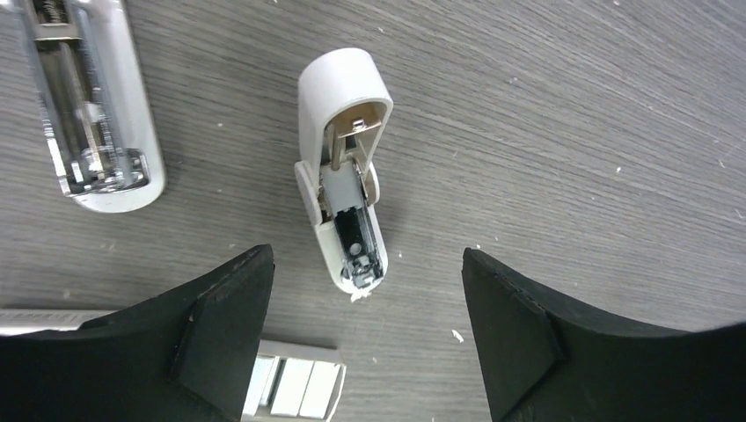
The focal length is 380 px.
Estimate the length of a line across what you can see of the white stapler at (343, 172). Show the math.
Real span ≈ 3.2 cm
Edge pixels: (294, 171), (375, 174)
Span in pixels = √((375 - 294)² + (174 - 171)²) = 81 px
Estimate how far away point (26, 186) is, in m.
0.131
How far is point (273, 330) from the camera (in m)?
0.171
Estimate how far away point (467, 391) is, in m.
0.218
